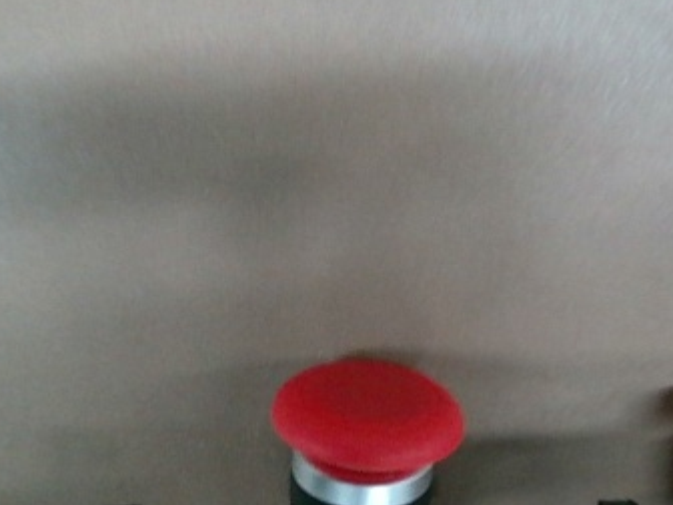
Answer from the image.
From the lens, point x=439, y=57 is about 15.9 cm away.
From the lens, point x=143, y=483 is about 19.1 cm away.
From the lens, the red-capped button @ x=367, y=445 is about 15.2 cm away.
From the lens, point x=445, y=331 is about 17.3 cm away.
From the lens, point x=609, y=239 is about 16.3 cm away.
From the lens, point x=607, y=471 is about 17.6 cm away.
